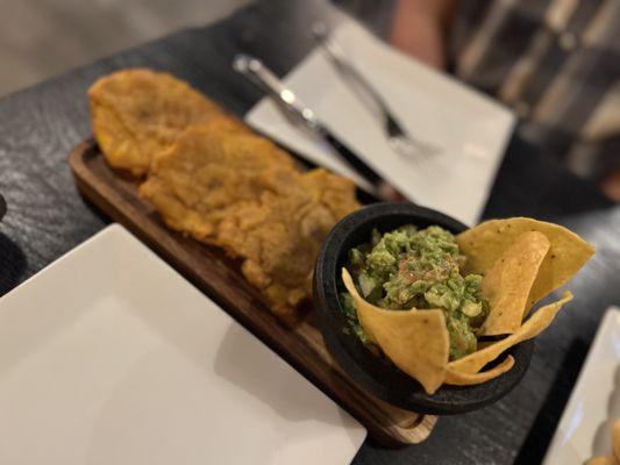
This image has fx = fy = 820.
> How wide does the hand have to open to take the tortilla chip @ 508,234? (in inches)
About 2.9 inches.
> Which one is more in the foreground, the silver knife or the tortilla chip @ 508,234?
The tortilla chip is closer.
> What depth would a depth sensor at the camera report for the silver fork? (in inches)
About 27.8 inches.
